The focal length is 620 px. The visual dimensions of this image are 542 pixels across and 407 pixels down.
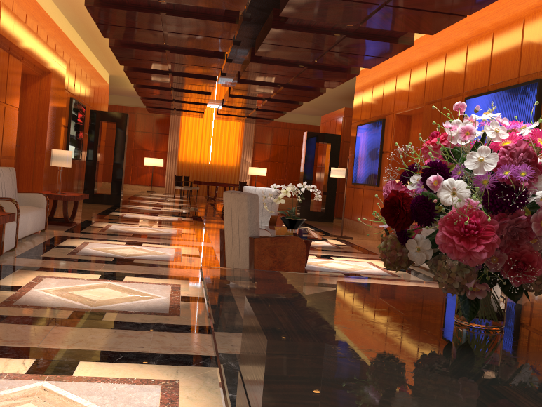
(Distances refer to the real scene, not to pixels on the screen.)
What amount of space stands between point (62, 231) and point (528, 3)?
7.38 metres

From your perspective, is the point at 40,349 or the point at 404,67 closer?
the point at 40,349

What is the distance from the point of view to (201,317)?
15.8 ft

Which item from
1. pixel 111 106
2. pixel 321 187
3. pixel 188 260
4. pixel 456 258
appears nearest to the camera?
pixel 456 258

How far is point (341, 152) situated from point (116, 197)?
23.4 ft

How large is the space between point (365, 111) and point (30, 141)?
7502 millimetres

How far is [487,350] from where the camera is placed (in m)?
1.54

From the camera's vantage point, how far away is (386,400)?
111 cm

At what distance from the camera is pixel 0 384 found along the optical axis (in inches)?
120

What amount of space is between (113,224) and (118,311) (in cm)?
689

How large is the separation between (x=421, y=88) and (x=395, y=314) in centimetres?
1000

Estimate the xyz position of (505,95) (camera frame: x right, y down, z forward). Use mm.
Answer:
(3093, -1432, 8186)

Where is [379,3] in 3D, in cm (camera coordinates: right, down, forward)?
(128, -236, 729)

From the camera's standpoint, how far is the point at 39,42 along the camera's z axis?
10534 millimetres

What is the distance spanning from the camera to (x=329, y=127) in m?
21.2

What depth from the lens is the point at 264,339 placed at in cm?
145

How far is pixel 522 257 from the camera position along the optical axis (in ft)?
5.26

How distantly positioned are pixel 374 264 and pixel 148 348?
5583 mm

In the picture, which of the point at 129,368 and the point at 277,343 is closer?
the point at 277,343

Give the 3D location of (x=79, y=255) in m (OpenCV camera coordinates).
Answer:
(-2.28, 0.61, 7.42)

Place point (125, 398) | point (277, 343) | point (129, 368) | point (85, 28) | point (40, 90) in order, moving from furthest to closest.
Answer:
point (85, 28)
point (40, 90)
point (129, 368)
point (125, 398)
point (277, 343)

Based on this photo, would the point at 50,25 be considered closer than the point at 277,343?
No

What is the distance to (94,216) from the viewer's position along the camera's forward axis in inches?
505
